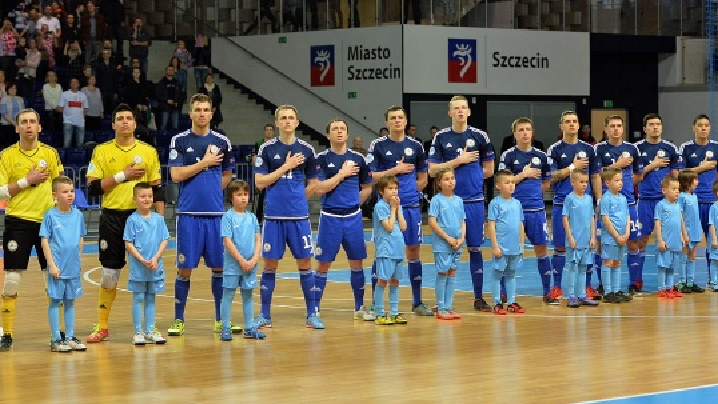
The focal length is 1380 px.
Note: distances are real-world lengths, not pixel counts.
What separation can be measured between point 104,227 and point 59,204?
718 mm

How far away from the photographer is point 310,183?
1465 centimetres

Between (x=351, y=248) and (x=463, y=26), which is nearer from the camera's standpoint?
(x=351, y=248)

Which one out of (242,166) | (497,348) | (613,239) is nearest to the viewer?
(497,348)

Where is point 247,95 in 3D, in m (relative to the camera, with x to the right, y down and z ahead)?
(-2.94, -2.81, 36.38)

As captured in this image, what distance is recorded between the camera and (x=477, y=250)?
16.0 m

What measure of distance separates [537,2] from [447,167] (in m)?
21.2

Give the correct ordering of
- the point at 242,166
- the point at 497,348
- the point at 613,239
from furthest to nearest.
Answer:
the point at 242,166 → the point at 613,239 → the point at 497,348

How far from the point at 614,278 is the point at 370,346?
476cm

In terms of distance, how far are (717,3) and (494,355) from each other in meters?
24.9

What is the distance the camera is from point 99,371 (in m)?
11.8

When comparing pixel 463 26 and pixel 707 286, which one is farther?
pixel 463 26

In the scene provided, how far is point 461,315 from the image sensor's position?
617 inches

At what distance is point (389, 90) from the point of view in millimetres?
33687

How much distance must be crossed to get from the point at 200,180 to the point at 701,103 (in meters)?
26.7

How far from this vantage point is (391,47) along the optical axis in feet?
109

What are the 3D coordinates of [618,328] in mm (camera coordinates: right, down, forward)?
(2705, 1321, 14404)

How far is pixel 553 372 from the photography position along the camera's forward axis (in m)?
11.6

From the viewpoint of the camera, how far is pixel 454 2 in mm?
33907

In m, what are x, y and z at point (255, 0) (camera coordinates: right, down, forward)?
(-2.71, -5.27, 36.15)

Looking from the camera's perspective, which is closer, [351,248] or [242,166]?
[351,248]

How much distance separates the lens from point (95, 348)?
519 inches

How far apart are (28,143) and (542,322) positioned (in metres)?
5.79
